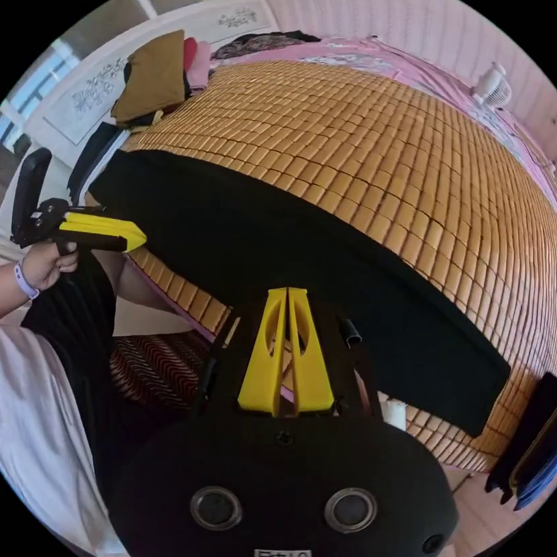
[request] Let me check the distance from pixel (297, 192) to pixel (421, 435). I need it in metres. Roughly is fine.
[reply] ~0.35 m.
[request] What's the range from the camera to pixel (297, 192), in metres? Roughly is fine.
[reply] ~0.23 m.
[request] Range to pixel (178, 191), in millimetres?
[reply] ~275 mm.
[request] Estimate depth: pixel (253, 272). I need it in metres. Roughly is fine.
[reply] ~0.22 m.
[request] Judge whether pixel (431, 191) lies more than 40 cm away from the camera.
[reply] No.
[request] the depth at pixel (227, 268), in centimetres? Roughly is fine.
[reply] ~22 cm.
